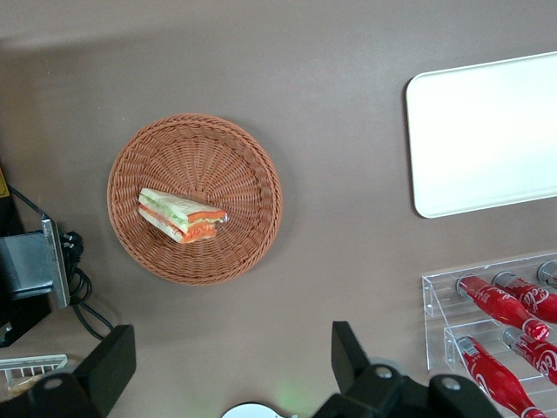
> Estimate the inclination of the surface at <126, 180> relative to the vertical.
36°
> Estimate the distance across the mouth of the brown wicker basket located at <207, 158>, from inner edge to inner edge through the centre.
27.5 centimeters
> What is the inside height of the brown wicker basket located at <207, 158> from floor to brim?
5.0 centimeters
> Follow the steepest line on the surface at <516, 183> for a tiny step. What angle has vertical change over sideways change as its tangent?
0°
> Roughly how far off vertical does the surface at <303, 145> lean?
90°
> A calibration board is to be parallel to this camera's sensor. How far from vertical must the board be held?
79°
